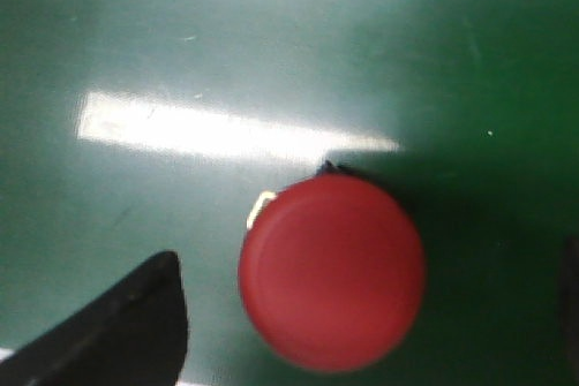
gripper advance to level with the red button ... 1 centimeter
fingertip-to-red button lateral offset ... left: 1 centimeter
